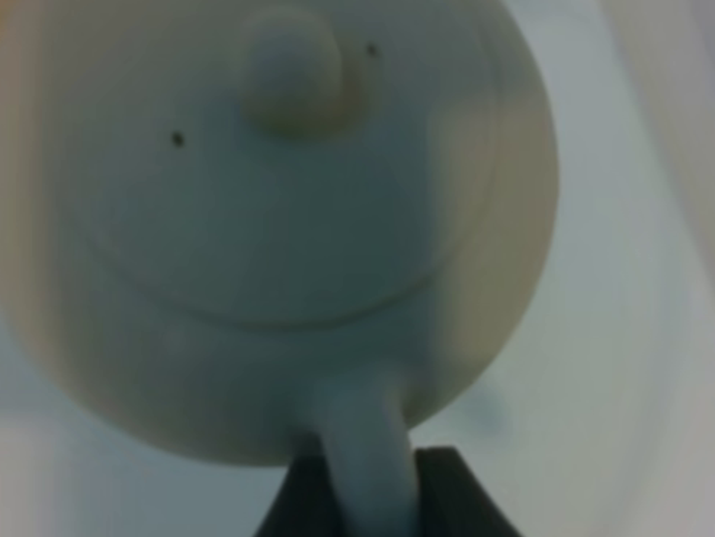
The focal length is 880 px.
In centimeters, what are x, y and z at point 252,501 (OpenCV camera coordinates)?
(-3.2, 7.2, 27.3)

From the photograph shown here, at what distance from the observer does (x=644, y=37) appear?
341 millimetres

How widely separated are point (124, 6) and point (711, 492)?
357 millimetres

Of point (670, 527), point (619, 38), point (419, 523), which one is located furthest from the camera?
point (670, 527)

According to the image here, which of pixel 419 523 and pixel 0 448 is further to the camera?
pixel 0 448

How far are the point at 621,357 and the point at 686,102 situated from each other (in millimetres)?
104

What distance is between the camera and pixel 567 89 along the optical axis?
0.33 metres

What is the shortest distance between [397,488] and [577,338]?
261 millimetres

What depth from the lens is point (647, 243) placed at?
0.36 metres

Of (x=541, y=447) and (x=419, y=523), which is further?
(x=541, y=447)

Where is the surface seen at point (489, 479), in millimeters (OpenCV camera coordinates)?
(49, 79, 334)

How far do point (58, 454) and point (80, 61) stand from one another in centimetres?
11.8

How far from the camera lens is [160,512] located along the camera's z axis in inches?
10.07

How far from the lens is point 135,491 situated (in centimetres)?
25.1

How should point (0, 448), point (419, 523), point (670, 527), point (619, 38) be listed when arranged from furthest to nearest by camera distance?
point (670, 527), point (619, 38), point (0, 448), point (419, 523)

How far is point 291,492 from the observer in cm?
10.3

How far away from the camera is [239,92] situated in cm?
16.7

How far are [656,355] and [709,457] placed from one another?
2.71 inches

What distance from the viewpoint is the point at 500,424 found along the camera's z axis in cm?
33.4

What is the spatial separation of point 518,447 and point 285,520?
0.846ft

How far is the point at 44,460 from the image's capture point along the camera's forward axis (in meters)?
0.23

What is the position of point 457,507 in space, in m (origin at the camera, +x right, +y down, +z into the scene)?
(0.011, 0.026, 0.098)

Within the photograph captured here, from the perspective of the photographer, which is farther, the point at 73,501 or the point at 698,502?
the point at 698,502
